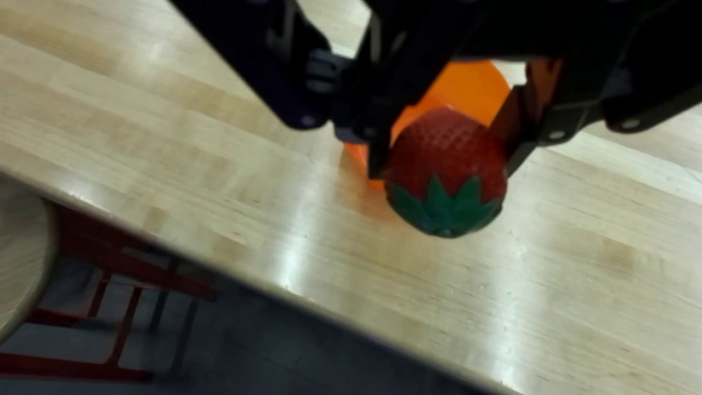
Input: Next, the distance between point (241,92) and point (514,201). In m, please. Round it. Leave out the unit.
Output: 0.25
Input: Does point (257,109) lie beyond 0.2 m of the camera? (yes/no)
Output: Yes
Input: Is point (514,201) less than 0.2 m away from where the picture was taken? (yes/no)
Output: No
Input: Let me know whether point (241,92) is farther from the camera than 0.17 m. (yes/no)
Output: Yes
